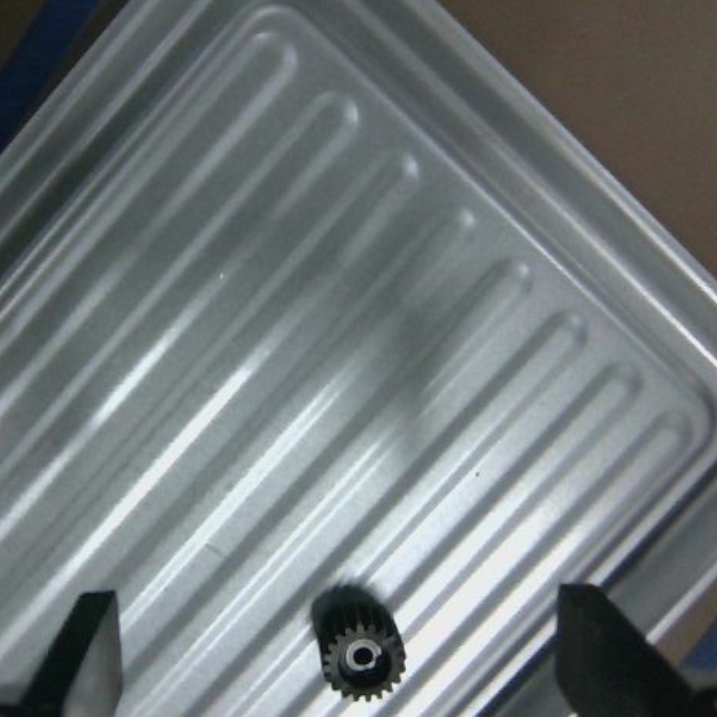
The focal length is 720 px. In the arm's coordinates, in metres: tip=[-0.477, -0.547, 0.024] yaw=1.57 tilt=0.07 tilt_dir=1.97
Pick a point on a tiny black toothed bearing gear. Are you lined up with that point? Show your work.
Tiny black toothed bearing gear: at (361, 646)
Spot straight below the gripper: (317, 553)
Error right in the image ≈ 0.010 m
Error up in the image ≈ -0.022 m
Image right, in the arm's axes = (cos(yaw), sin(yaw)) = (cos(1.57), sin(1.57)) = (0.001, 1.000)
Image up, in the arm's axes = (-sin(yaw), cos(yaw)) = (-1.000, 0.001)
Move = error right × image right + error up × image up = 0.010 × (0.001, 1.000) + (-0.022) × (-1.000, 0.001) = (0.022, 0.010) m
New position = tip + move = (-0.477, -0.547) + (0.022, 0.010) = (-0.455, -0.537) m
Distance to move = √(0.022² + 0.010²) = 0.024 m
Lined up (within 0.02 m)? 0.024 ≥ 0.02, so no
